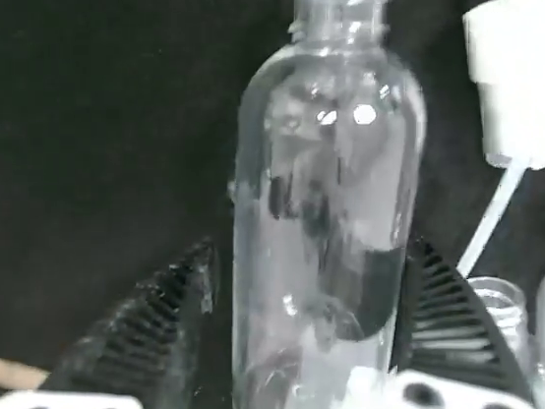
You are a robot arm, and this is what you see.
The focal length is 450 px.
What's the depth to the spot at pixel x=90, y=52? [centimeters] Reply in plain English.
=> Maybe 11.3 centimetres.
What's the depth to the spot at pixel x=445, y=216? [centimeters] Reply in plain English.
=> Maybe 14.3 centimetres.
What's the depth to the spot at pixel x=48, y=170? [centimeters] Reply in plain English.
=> Maybe 11.9 centimetres.
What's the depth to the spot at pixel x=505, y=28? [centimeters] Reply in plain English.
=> Maybe 11.3 centimetres.
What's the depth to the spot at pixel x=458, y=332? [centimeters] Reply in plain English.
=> Maybe 9.4 centimetres.
